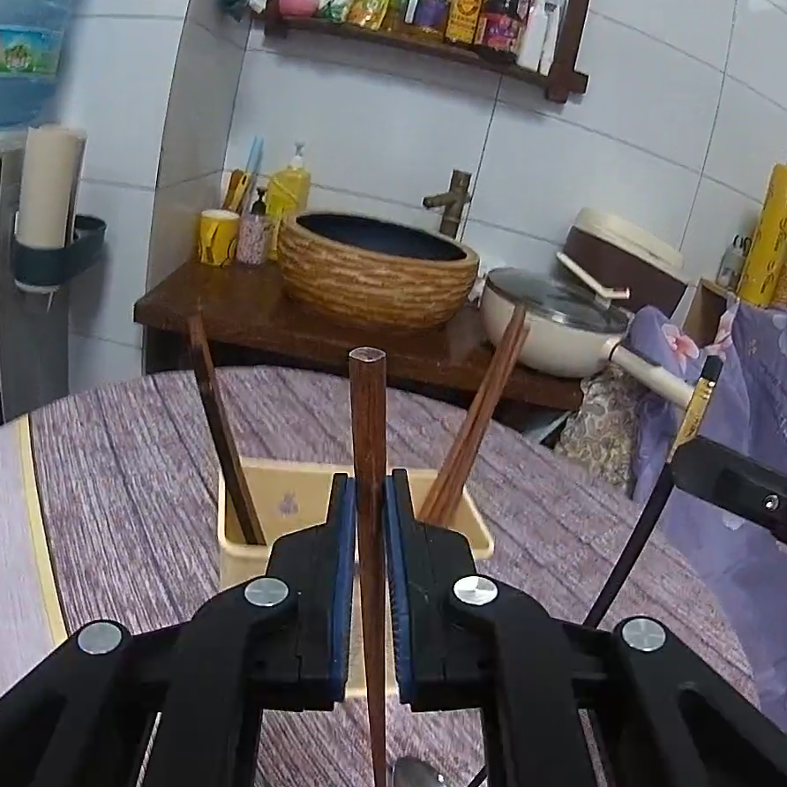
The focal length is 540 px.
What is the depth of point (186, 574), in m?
0.382
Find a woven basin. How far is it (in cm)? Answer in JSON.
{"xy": [355, 267], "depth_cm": 86.4}
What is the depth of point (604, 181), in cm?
120.6
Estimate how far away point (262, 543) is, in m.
0.281
